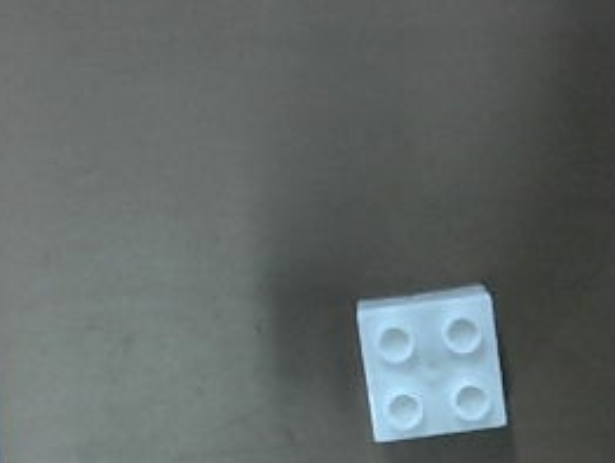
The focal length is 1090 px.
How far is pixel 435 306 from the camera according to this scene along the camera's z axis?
24.6 cm

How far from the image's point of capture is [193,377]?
264 millimetres

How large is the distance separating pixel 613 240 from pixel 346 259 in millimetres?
64

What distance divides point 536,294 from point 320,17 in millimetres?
83

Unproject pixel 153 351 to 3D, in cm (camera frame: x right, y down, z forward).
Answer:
(-3.7, 2.9, 26.5)

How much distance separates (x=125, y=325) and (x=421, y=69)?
93 millimetres

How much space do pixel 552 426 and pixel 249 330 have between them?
0.253 feet

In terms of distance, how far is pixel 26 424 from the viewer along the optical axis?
26.7 centimetres

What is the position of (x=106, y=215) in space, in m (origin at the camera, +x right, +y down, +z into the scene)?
(-0.048, -0.004, 0.264)

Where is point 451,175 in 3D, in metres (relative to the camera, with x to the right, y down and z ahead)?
(0.034, -0.013, 0.258)

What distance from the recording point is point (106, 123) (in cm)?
26.3

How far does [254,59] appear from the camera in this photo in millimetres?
260

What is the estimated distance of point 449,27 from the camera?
0.843ft

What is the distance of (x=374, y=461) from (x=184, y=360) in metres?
0.052

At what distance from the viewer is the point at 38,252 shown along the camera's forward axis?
0.266 m

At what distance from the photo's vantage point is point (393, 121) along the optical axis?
259 millimetres

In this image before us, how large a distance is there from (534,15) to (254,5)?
0.213 feet

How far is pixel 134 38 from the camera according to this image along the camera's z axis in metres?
0.262
